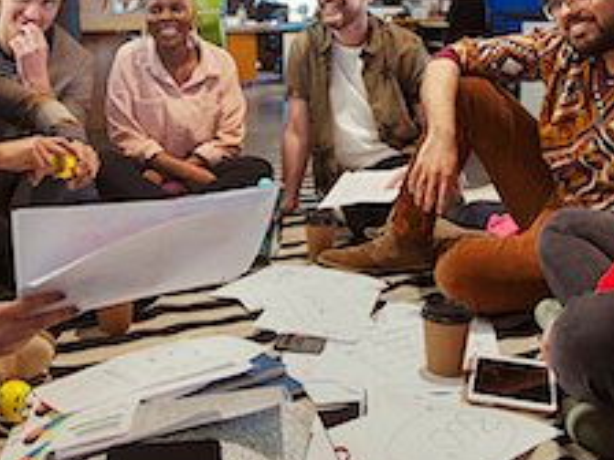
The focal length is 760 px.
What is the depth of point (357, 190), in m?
2.18
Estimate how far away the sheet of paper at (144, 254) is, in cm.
90.5
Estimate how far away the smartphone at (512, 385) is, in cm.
143.9
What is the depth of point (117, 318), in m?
1.81
